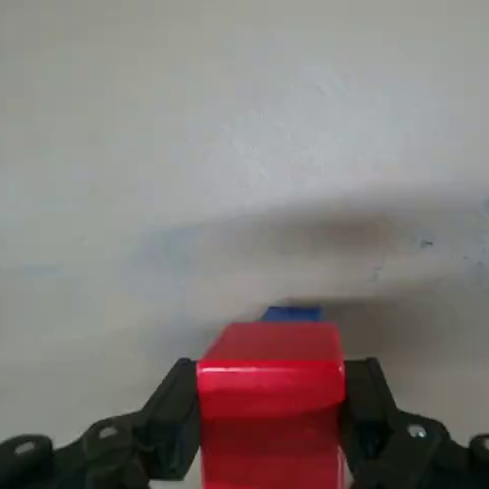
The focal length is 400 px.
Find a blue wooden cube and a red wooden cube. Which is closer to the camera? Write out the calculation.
Blue wooden cube: pixel (290, 313), depth ≈ 22.1 cm
Red wooden cube: pixel (272, 392), depth ≈ 12.1 cm
Comparison: 12.1 < 22.1
Answer: red wooden cube
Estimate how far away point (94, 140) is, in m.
0.23
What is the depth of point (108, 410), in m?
0.25
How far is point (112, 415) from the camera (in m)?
0.25
